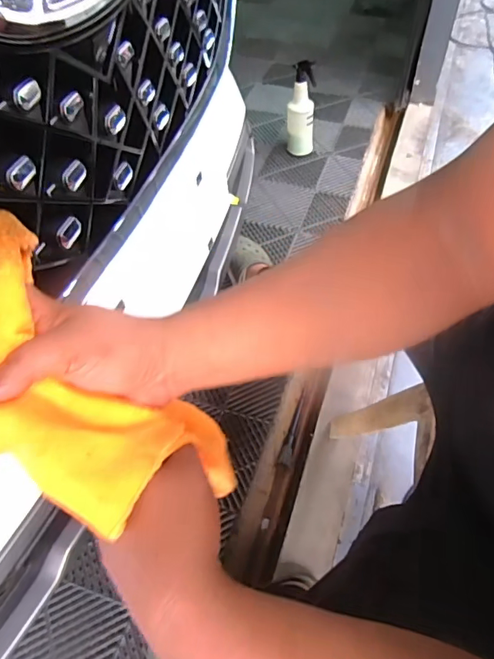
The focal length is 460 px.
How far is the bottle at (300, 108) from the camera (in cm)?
146.6
